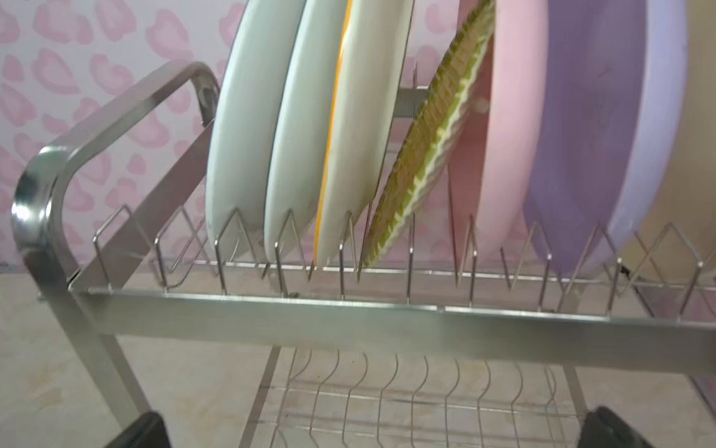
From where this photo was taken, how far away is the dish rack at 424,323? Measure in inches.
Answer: Close to 7.7 in.
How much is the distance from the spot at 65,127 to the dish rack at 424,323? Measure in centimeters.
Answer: About 68.7 cm.
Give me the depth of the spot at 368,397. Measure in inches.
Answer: About 21.9 in from the camera.
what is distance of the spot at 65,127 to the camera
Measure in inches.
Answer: Estimated at 25.5 in.
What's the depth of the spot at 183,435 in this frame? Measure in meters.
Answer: Close to 0.534 m.
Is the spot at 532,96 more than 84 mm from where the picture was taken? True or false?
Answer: true
